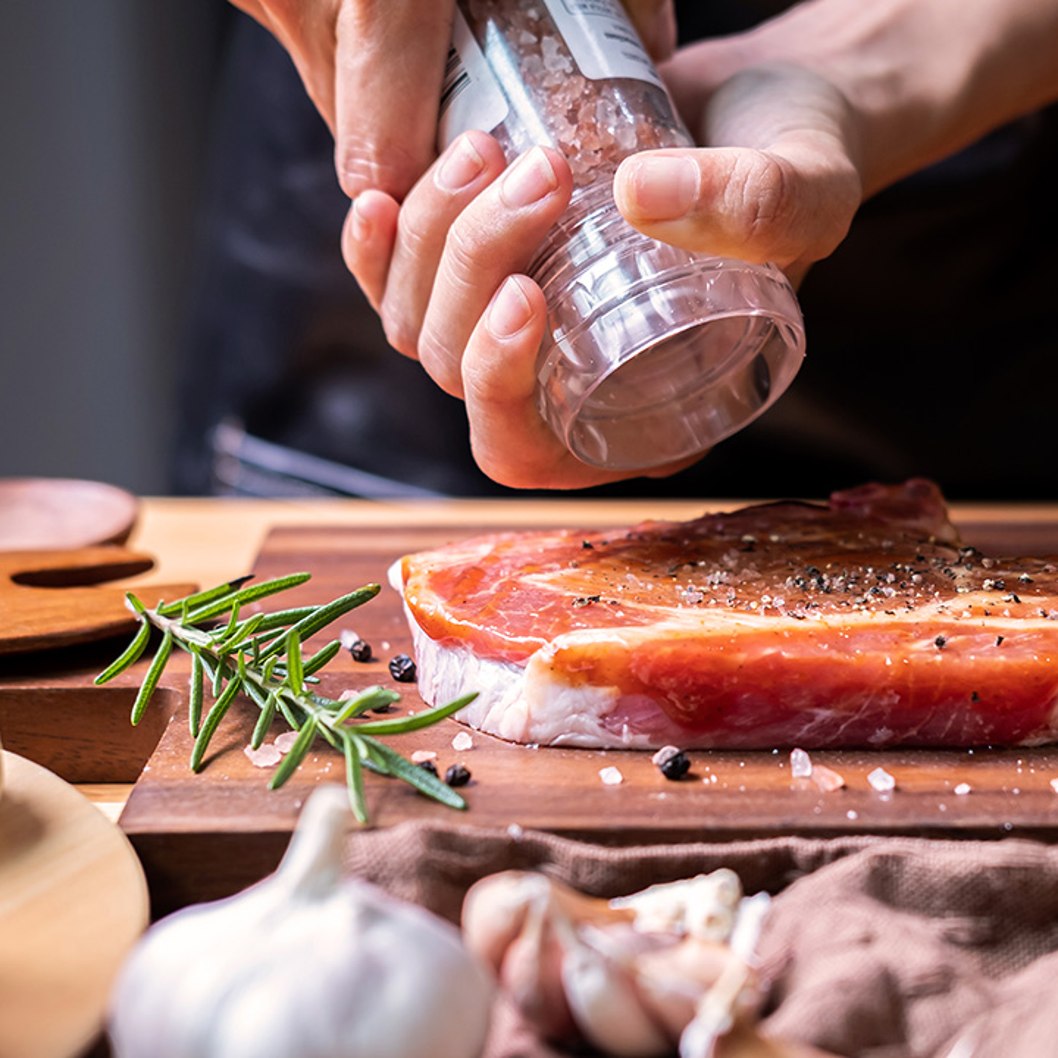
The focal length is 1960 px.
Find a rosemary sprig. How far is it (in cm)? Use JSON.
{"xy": [275, 682], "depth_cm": 40.4}
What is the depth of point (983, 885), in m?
0.338
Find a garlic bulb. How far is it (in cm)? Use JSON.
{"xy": [616, 957], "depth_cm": 29.9}
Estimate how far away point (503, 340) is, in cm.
40.4
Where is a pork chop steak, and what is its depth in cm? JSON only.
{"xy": [882, 631], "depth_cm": 40.4}
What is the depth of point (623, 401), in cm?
42.2
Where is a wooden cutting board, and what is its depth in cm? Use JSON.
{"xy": [753, 791], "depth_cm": 38.0}
